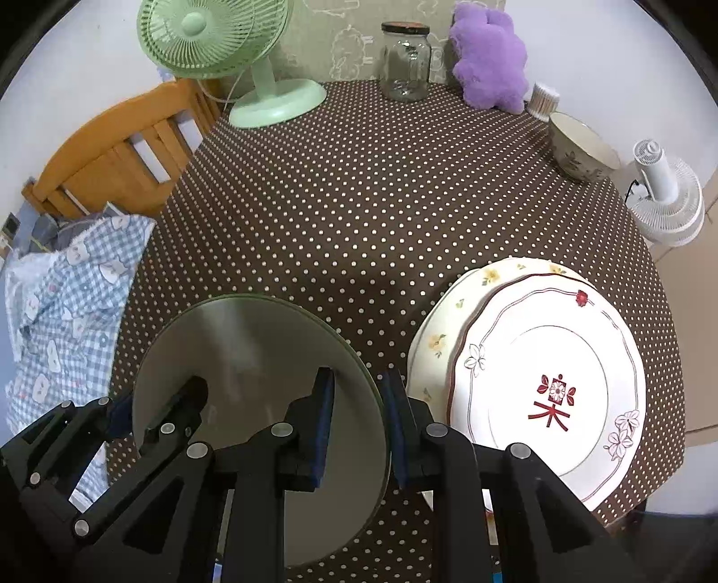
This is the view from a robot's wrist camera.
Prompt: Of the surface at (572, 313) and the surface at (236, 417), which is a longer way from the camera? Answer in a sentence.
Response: That would be the surface at (572, 313).

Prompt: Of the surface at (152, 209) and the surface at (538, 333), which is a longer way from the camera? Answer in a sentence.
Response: That would be the surface at (152, 209).

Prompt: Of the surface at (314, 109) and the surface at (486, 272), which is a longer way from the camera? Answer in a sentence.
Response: That would be the surface at (314, 109).

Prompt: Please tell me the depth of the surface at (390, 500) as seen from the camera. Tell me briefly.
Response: 16.0 cm from the camera.

